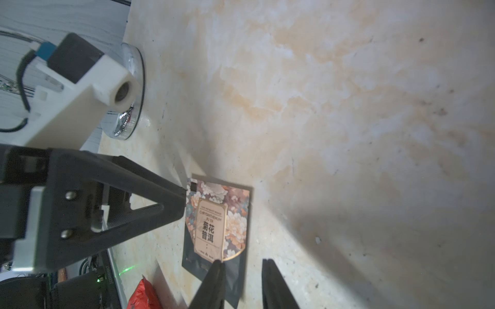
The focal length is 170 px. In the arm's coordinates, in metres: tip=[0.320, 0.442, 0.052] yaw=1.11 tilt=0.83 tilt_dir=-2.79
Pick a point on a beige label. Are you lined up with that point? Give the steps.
Beige label: at (212, 211)
Spot straight below the gripper: (275, 244)
Offset right in the image ≈ -0.065 m
Offset up in the image ≈ 0.014 m
Image right, in the arm's axes = (cos(yaw), sin(yaw)) = (cos(1.11), sin(1.11)) = (0.445, 0.896)
Image up, in the arm's axes = (-sin(yaw), cos(yaw)) = (-0.896, 0.445)
Move = offset right * image right + offset up * image up = -0.065 * (0.445, 0.896) + 0.014 * (-0.896, 0.445) = (-0.041, -0.052) m
Goal = tip + move = (0.320, 0.442) + (-0.041, -0.052) = (0.279, 0.390) m
Length of the move = sqrt((-0.041)^2 + (-0.052)^2) = 0.066 m
Lined up (within 0.02 m)? 0.066 >= 0.02, so no
